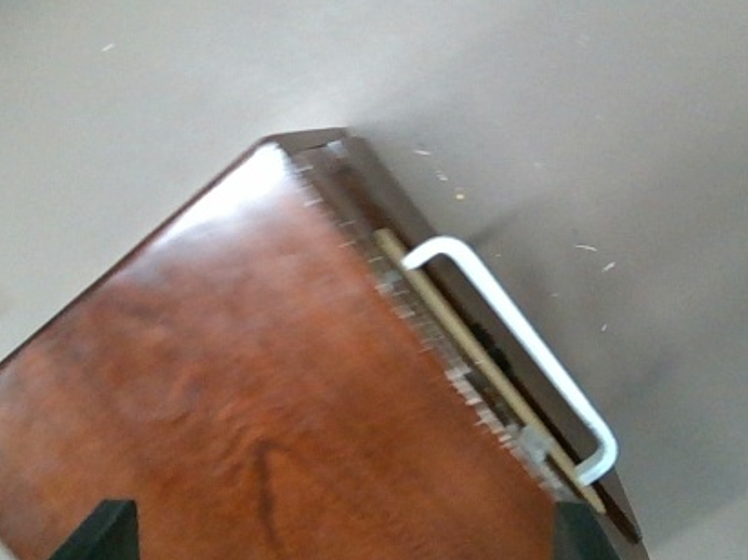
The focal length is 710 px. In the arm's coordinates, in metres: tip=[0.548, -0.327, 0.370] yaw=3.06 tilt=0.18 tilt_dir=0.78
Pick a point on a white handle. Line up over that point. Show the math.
White handle: pixel (448, 246)
Where the gripper would land: (415, 292)
Error right in the picture ~ 0.016 m
Error up in the picture ~ 0.016 m
Picture right, in the arm's axes = (cos(yaw), sin(yaw)) = (cos(3.06), sin(3.06)) = (-0.997, 0.082)
Picture up, in the arm's axes = (-sin(yaw), cos(yaw)) = (-0.082, -0.997)
Move = error right * picture right + error up * picture up = 0.016 * (-0.997, 0.082) + 0.016 * (-0.082, -0.997) = (-0.017, -0.015) m
New position = tip + move = (0.548, -0.327) + (-0.017, -0.015) = (0.531, -0.342) m
Distance to move = sqrt((-0.017)**2 + (-0.015)**2) = 0.023 m
Already lined up (within 0.02 m)? 0.023 >= 0.02, so no
